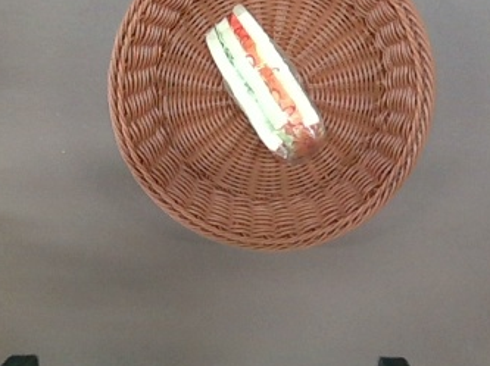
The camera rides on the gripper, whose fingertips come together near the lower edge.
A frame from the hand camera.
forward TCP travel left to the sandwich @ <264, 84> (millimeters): 323
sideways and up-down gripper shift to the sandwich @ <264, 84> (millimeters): right 21 / up 81
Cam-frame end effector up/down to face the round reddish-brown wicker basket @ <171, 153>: up
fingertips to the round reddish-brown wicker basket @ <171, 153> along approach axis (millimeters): 412
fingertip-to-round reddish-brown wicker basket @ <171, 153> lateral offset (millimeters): left 69
